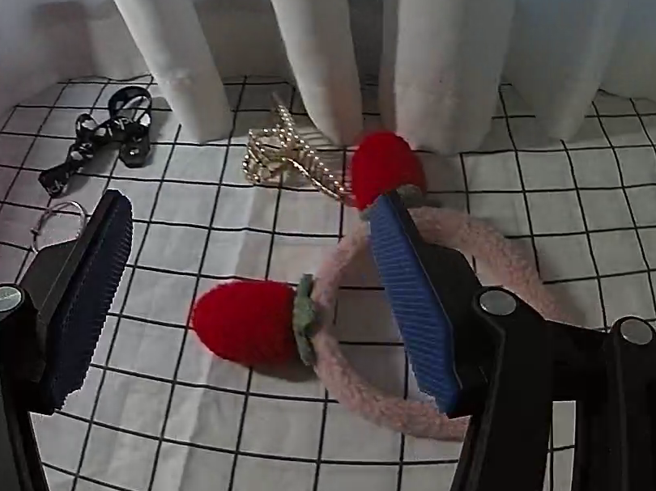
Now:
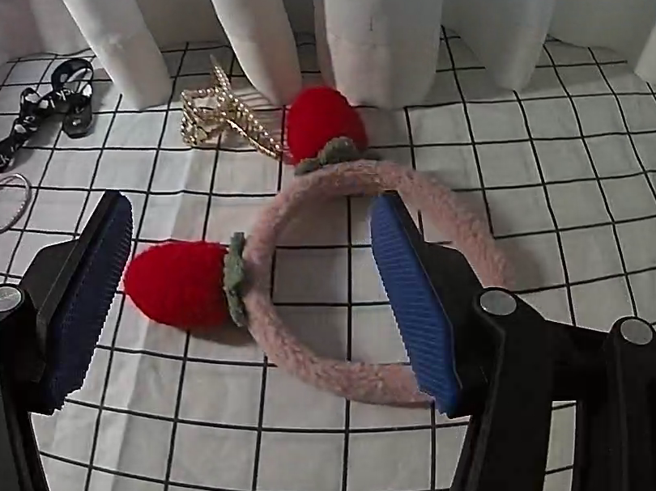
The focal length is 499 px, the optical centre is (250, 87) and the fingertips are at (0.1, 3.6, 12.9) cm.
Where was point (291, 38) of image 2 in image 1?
[357, 79]
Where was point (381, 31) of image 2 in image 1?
[451, 79]
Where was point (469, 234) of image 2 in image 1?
[522, 281]
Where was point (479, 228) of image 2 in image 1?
[530, 274]
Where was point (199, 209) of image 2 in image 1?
[262, 247]
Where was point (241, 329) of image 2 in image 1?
[308, 367]
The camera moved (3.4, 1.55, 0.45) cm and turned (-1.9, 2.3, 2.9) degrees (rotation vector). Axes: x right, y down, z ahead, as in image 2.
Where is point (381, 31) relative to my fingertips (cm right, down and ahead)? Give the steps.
In image 1: (451, 79)
Lens distortion: too large to triangulate
Depth ≈ 30.8 cm
Right of the camera ≈ 8.3 cm
Down from the camera ≈ -3.6 cm
From the fingertips = (right, down, depth) - fingertips = (8.3, -3.6, 30.8) - (0.1, 3.6, 12.9) = (8.2, -7.2, 17.9) cm
Between the fingers? no
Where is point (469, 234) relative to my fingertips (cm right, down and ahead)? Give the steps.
In image 1: (522, 281)
Lens distortion: too large to triangulate
Depth ≈ 26.1 cm
Right of the camera ≈ 12.8 cm
Down from the camera ≈ 8.6 cm
From the fingertips = (right, down, depth) - fingertips = (12.8, 8.6, 26.1) - (0.1, 3.6, 12.9) = (12.7, 5.0, 13.2) cm
Between the fingers? no
